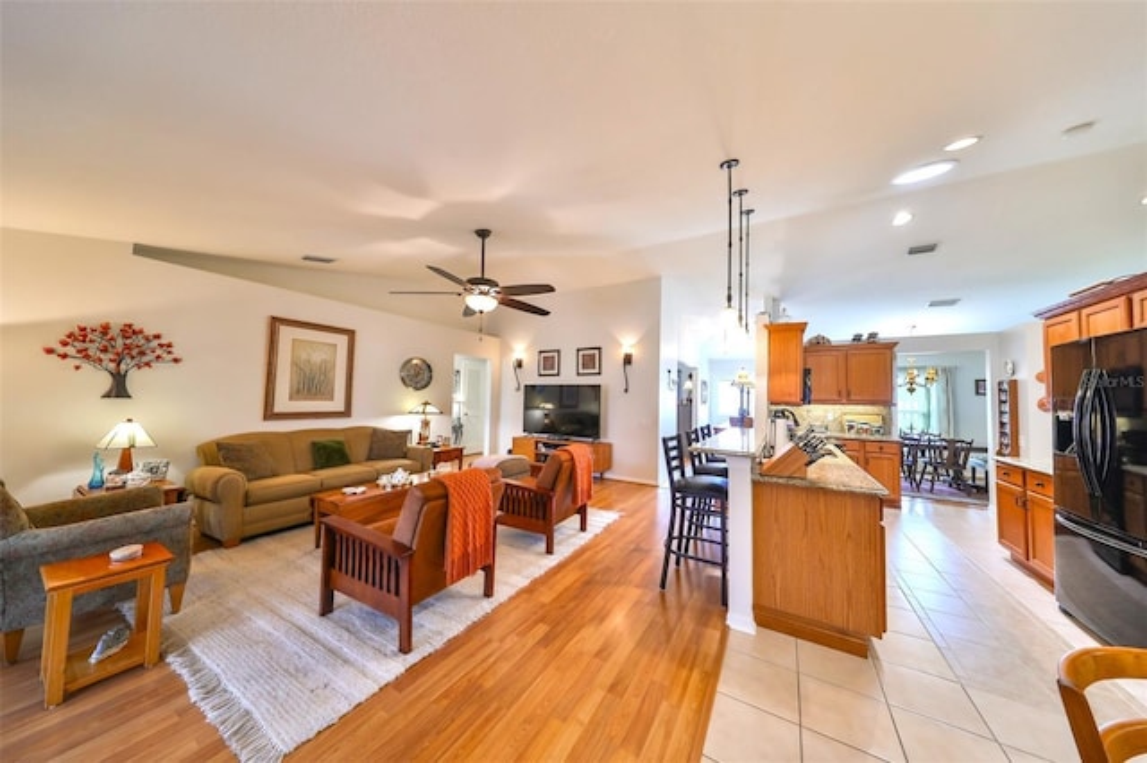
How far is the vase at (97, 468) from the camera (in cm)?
303.7
